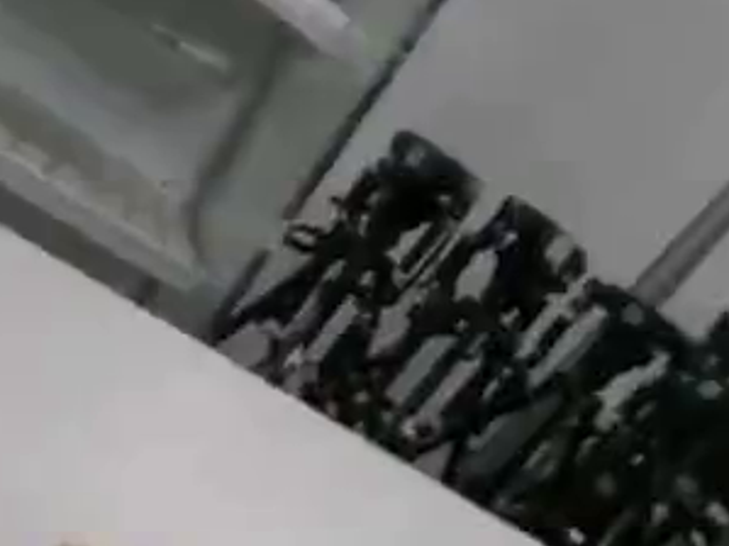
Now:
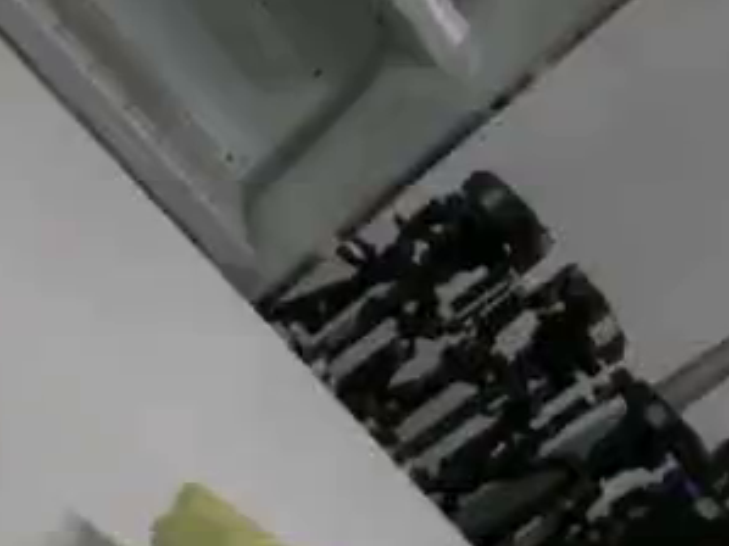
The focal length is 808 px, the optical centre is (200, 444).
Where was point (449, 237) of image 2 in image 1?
[387, 202]
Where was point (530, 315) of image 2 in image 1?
[484, 254]
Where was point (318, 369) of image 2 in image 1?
[293, 363]
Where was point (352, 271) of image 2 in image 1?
[307, 256]
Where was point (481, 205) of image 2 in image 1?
[407, 164]
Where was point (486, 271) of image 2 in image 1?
[428, 226]
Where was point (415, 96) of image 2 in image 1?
[318, 81]
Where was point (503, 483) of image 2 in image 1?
[511, 415]
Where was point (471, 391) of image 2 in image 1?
[449, 340]
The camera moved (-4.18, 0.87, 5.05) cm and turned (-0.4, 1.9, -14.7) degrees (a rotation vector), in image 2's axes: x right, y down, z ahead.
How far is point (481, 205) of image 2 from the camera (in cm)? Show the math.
Same point in image 1: (407, 164)
Lens distortion: small
With the camera's turn undone = (407, 164) rotated by (0.4, -1.9, 14.7) degrees = (444, 218)
Shift in x = 444 - 481 = -37 px
Pixels from centre = 444 - 200 = 244 px
Depth = (focal length * move right - pixels from centre * move ahead) / shift = (808 * (-4.18) - 244 * 5.05) / (-37) = (-3377.44 - 1232.2) / (-37) = -4609.64 / (-37) = 124.6 cm
